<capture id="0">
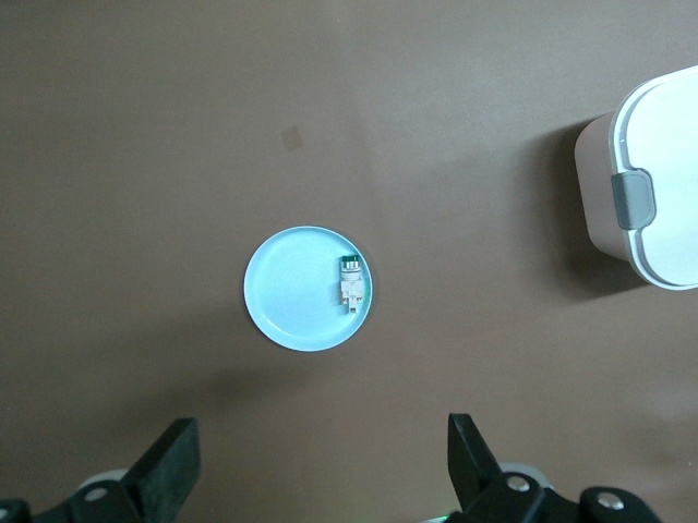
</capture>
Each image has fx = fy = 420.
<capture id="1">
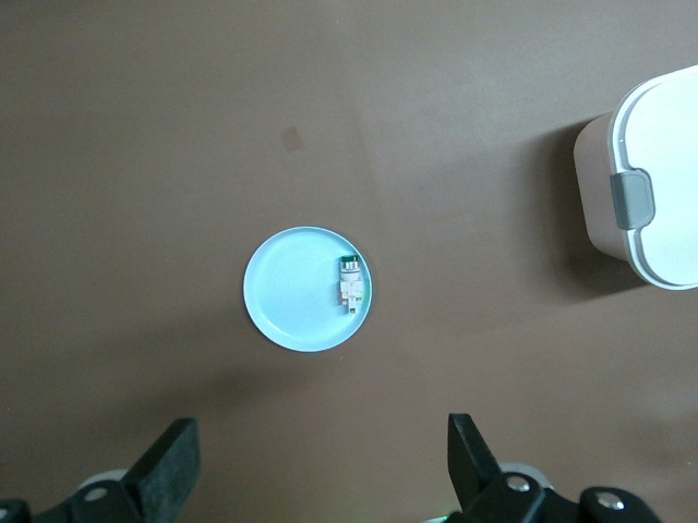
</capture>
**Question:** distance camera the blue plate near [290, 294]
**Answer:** 62 centimeters

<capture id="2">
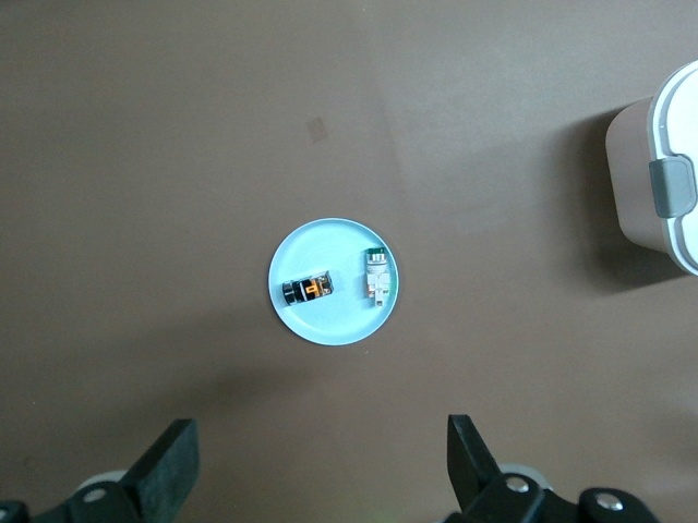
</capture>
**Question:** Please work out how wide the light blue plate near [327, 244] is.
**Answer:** 19 centimeters

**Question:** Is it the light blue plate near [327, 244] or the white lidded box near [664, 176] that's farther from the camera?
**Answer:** the light blue plate

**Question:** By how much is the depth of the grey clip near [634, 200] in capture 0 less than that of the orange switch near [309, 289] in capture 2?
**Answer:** 14 centimeters

